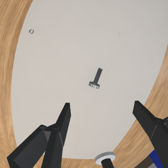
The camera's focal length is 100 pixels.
- gripper to the nut at [29, 31]: go left or go right?
- Left
- Move the jaws to point at the bolt at [96, 79]: how far each way?
- Left 5 mm and up 29 mm
- Distance from the jaw tips to the nut at [29, 31] along the approach axis?
- 53 mm
- Give the vertical distance between the gripper's pointing direction and the nut at [29, 31] in the hand-mounted camera view.
- Up 137 mm
